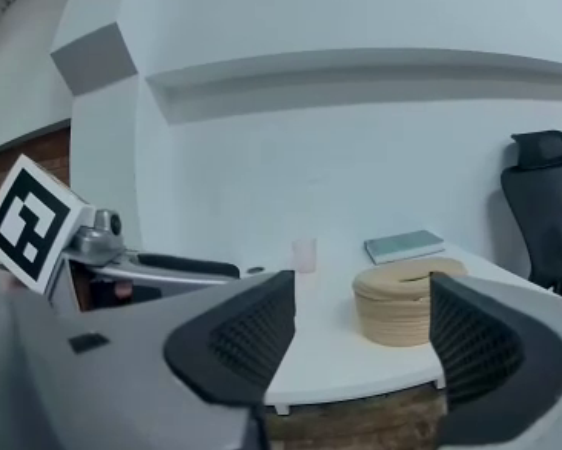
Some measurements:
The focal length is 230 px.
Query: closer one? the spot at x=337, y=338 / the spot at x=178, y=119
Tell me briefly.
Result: The spot at x=337, y=338, I think.
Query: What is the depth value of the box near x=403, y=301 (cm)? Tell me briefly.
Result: Maybe 34.7 cm.
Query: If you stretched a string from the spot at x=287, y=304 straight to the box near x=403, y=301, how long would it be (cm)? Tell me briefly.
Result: Looks like 32.0 cm.
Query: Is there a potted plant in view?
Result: No, there isn't.
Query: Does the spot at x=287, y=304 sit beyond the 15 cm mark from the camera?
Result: No
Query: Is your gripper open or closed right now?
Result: The gripper is open, with a gap between its two jaws.
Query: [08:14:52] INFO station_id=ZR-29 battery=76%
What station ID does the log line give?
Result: ZR-29
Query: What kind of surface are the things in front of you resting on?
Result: They are resting on a white table.
